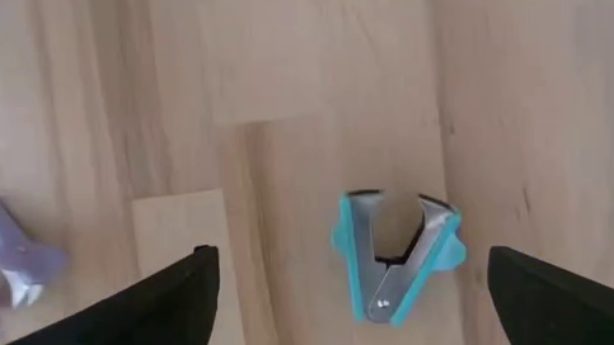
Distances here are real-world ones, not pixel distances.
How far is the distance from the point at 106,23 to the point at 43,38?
0.029 meters

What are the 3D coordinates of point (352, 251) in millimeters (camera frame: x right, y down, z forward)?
(17, 30, 154)

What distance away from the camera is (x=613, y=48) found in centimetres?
15.8

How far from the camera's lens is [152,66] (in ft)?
0.589

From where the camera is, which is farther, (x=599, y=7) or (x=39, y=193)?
(x=39, y=193)

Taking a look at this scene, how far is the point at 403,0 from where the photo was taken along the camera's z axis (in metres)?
0.167

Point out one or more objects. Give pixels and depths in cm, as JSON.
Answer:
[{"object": "teal staple remover", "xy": [387, 292], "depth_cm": 15.6}, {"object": "purple remover", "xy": [18, 257], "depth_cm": 17.2}]

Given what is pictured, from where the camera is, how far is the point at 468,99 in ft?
0.540

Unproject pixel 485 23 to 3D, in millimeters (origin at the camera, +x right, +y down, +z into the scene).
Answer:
(71, -59, 163)

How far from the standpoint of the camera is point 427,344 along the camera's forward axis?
0.168 m

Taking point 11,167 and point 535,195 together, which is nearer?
point 535,195

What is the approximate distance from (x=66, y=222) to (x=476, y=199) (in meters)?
0.178

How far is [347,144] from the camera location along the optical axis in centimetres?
17.1

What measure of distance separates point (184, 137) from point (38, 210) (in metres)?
0.076

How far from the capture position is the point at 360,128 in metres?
0.170

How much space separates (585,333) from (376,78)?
12.1 cm

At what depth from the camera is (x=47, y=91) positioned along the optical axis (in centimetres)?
18.5

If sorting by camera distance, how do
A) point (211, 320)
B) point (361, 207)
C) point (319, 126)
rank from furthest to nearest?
1. point (319, 126)
2. point (361, 207)
3. point (211, 320)
